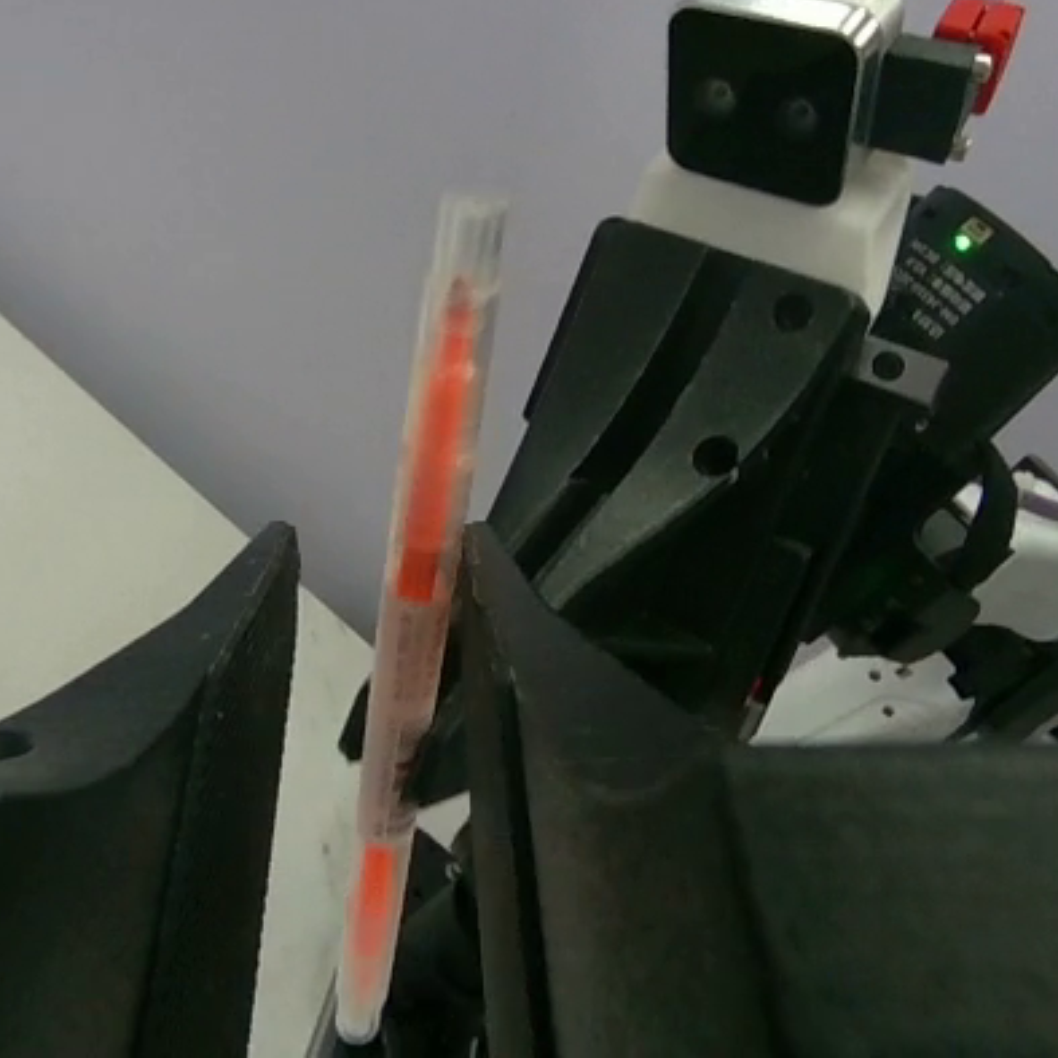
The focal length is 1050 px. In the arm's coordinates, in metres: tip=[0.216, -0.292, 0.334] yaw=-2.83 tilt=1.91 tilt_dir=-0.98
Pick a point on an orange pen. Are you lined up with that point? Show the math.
Orange pen: pixel (436, 473)
Spot straight below the gripper: (366, 594)
Gap right in the picture ≈ -0.006 m, ignoring height (the point only appears right of the landing spot because of the viewpoint)
Gap up in the picture ≈ -0.004 m
Picture right, in the arm's axes = (cos(yaw), sin(yaw)) = (cos(-2.83), sin(-2.83)) = (-0.952, -0.307)
Picture up, in the arm's axes = (-sin(yaw), cos(yaw)) = (0.307, -0.952)
Move = gap right * picture right + gap up * picture up = -0.006 * (-0.952, -0.307) + (-0.004) * (0.307, -0.952) = (0.004, 0.006) m
Goal = tip + move = (0.216, -0.292) + (0.004, 0.006) = (0.220, -0.286) m
Length of the move = sqrt(0.004^2 + 0.006^2) = 0.007 m
Lined up (within 0.02 m)? 0.007 < 0.02, so yes
